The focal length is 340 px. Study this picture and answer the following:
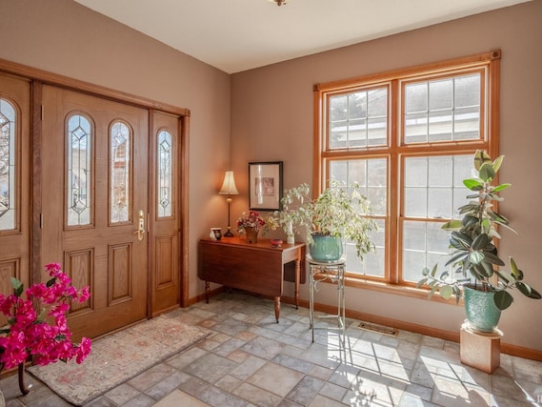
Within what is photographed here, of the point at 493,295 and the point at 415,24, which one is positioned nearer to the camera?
the point at 493,295

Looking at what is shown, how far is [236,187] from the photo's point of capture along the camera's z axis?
4.24 meters

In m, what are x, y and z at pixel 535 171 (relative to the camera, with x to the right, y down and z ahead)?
(2.05, -0.25, 2.66)

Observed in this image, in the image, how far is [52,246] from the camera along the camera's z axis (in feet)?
8.48

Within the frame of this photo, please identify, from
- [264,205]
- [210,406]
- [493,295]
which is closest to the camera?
[210,406]

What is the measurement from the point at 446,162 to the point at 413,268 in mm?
1022

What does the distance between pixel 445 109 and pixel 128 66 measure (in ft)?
9.56

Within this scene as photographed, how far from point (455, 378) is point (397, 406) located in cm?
60

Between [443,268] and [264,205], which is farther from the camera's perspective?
[264,205]

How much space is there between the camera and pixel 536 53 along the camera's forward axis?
2.64 metres

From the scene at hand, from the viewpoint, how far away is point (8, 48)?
7.43 feet

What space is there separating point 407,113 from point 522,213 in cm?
128

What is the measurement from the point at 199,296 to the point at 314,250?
1621mm

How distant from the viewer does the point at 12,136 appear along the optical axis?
2.35 meters

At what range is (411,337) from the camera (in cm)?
302

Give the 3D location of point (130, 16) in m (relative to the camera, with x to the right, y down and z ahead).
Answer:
(-1.22, -1.61, 2.88)

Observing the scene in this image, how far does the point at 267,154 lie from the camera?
3.99 meters

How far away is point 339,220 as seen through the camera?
310 cm

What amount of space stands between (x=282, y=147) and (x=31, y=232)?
2534 mm

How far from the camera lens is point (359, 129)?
138 inches

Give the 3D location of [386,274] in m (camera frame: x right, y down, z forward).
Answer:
(1.14, 0.70, 3.36)

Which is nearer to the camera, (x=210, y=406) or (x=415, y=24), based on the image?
(x=210, y=406)

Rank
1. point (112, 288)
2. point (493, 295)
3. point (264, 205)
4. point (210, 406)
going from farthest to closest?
point (264, 205) > point (112, 288) > point (493, 295) > point (210, 406)
